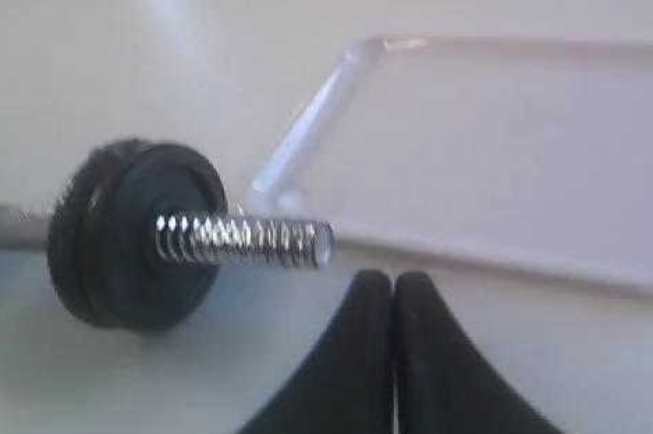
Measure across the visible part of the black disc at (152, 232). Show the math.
Real span ~ 8.4 cm
Edge pixels: (137, 329), (166, 144)
Span in the image = sqrt((166 - 137)**2 + (329 - 144)**2) = 187 px
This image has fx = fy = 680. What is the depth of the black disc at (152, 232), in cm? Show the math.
Depth = focal length * real span / span in the image = 680 * 8.4 / 187 = 30.5 cm
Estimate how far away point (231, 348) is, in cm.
34.0
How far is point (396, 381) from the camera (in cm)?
9.9
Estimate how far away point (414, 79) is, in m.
0.500
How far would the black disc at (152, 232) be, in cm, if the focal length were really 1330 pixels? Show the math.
Depth = focal length * real span / span in the image = 1330 * 8.4 / 187 = 59.7 cm
